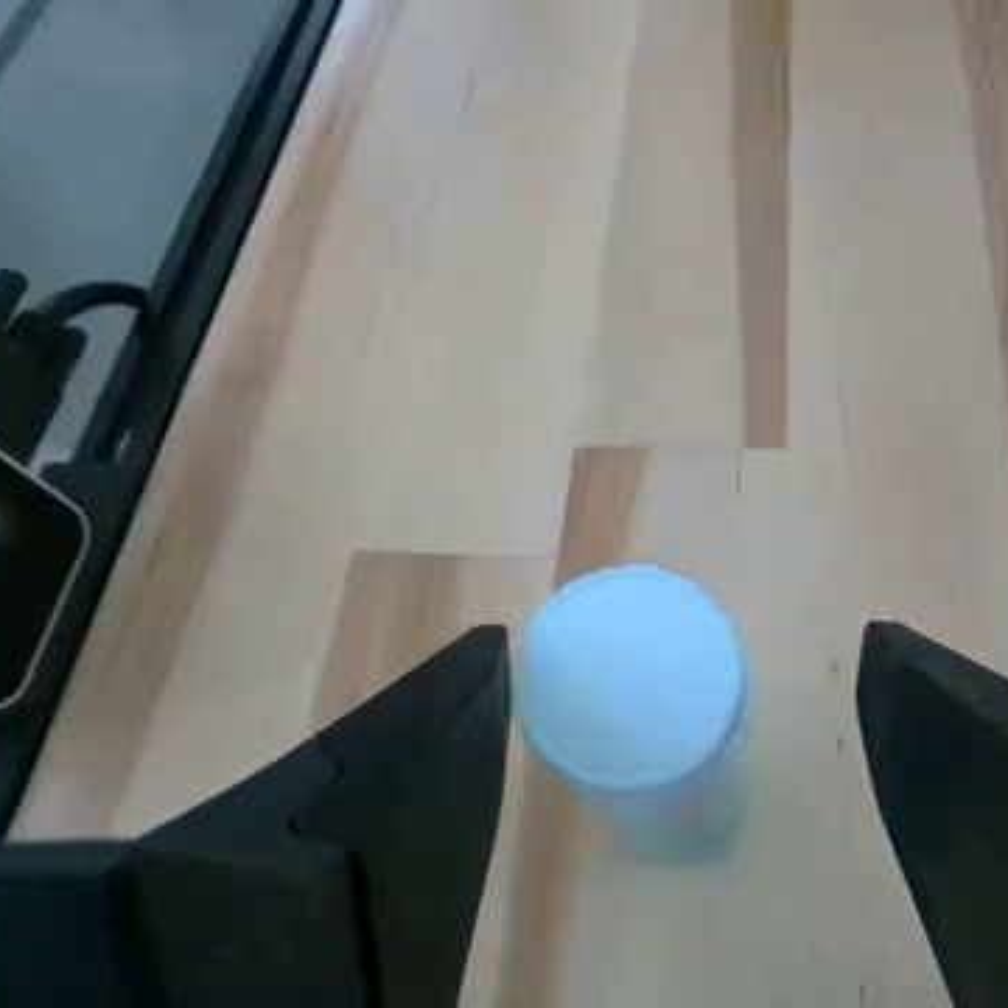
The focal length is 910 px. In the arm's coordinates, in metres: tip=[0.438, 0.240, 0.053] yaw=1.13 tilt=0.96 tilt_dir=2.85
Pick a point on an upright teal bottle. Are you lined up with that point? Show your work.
Upright teal bottle: pixel (637, 681)
Where the gripper would land, going straight down: (691, 662)
Offset right in the image ≈ -0.006 m
Offset up in the image ≈ -0.004 m
Image right, in the arm's axes = (cos(yaw), sin(yaw)) = (cos(1.13), sin(1.13)) = (0.427, 0.904)
Image up, in the arm's axes = (-sin(yaw), cos(yaw)) = (-0.904, 0.427)
Move = offset right × image right + offset up × image up = -0.006 × (0.427, 0.904) + (-0.004) × (-0.904, 0.427) = (0.001, -0.007) m
New position = tip + move = (0.438, 0.240) + (0.001, -0.007) = (0.439, 0.233) m
Distance to move = √(0.001² + (-0.007)²) = 0.007 m
Lined up (within 0.02 m)? 0.007 < 0.02, so yes
